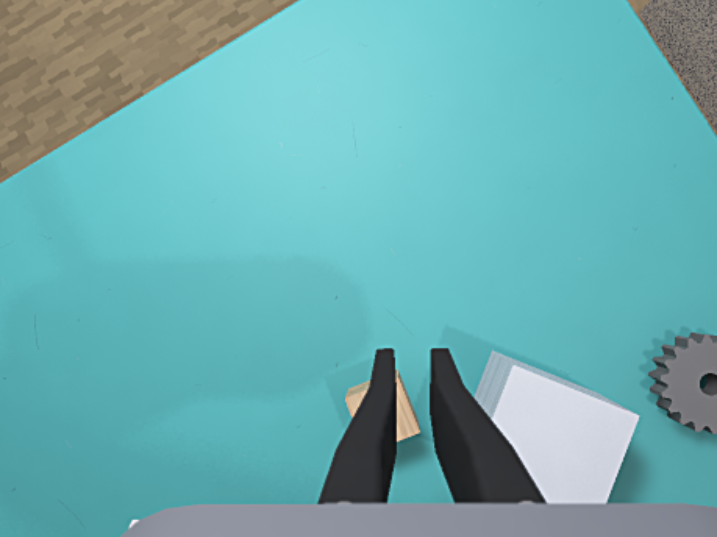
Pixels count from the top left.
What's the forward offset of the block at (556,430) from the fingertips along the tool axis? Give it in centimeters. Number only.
4.6
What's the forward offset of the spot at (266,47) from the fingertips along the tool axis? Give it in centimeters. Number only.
17.7
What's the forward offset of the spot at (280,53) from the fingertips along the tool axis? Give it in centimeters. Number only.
17.5
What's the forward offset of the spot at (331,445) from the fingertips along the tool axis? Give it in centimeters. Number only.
8.8
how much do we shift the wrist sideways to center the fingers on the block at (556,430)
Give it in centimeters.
right by 6.3
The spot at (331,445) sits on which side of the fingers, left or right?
left
